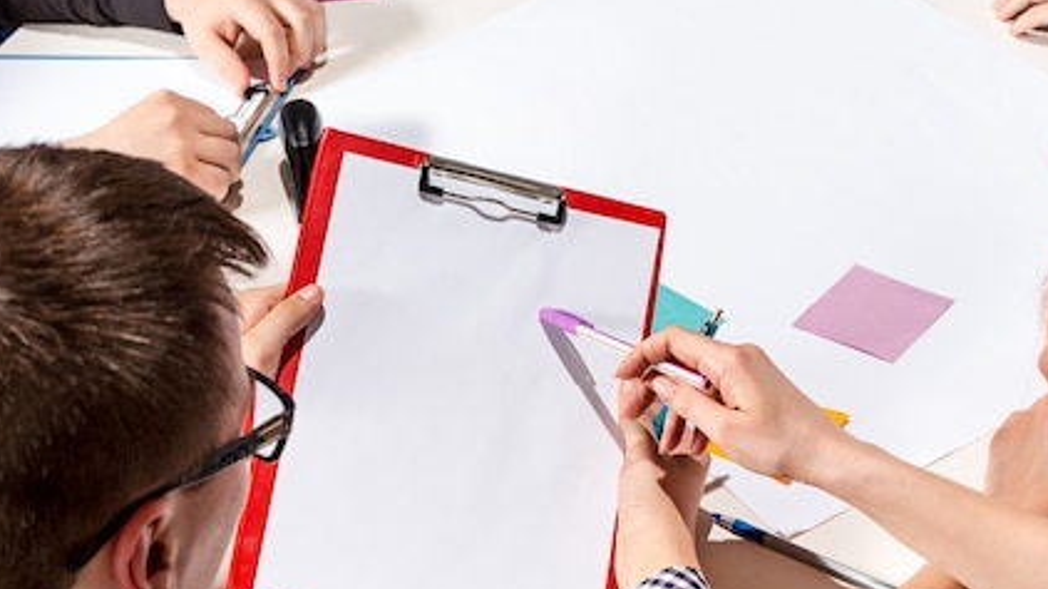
> Could you tell me how far apart pixel (207,3) and the purple pen at (617,344) really are?
45cm
> Could you tell me how far apart the black eyeglasses at (217,461) and the pink sticky note at (872,314) really are?
50cm
> Could you tell me how far apart pixel (887,100) and the red clipboard at (453,408) really are?
43cm
> Could you tell me how far apart the clipboard metal clip at (492,192) and pixel (433,431) really are?
16cm
> Which is farther out, the black eyeglasses or pixel (445,520)?
pixel (445,520)
